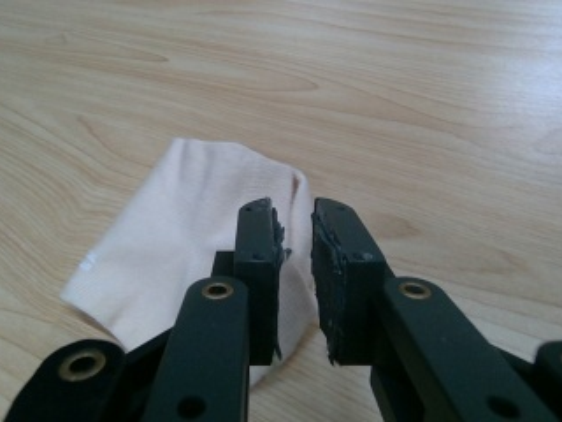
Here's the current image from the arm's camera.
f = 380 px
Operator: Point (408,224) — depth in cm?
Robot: It's 14.7 centimeters away.
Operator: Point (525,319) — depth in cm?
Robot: It's 12.4 centimeters away.
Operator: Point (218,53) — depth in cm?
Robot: It's 22.3 centimeters away.
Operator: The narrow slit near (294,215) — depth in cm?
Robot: It's 13.0 centimeters away.
